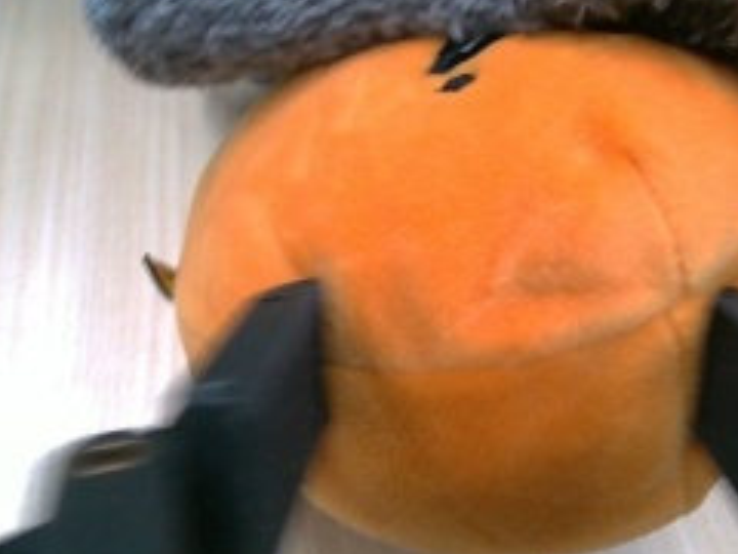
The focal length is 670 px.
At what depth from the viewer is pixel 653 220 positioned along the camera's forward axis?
77mm

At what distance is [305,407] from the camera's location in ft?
0.26

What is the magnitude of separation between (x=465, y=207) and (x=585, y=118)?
0.03m

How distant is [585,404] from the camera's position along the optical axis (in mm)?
79

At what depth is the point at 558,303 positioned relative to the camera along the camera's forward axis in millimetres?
77

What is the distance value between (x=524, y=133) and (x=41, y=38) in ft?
0.68

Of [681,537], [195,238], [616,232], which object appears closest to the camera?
[616,232]

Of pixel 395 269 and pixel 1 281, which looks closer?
pixel 395 269

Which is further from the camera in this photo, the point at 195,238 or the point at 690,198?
the point at 195,238

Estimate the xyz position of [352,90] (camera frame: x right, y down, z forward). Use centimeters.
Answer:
(-0.2, -3.1, 11.1)

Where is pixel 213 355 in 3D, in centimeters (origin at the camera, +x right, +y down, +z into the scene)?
(-1.6, 0.8, 7.2)

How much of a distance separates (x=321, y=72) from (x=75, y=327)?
0.10 m

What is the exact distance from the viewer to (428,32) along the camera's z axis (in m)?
0.11

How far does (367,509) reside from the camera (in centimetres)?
9.2

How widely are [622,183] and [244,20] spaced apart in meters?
0.07

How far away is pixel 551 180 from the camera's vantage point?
8.0 centimetres

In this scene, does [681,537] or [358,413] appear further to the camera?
[681,537]

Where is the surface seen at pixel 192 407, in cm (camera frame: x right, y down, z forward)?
(-1.6, 1.2, 6.4)

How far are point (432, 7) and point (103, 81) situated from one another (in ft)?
0.51

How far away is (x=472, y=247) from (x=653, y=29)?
0.06 meters

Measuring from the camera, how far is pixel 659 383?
0.08m

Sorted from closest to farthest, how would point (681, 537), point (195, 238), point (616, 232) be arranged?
point (616, 232), point (195, 238), point (681, 537)

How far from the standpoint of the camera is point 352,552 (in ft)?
0.52
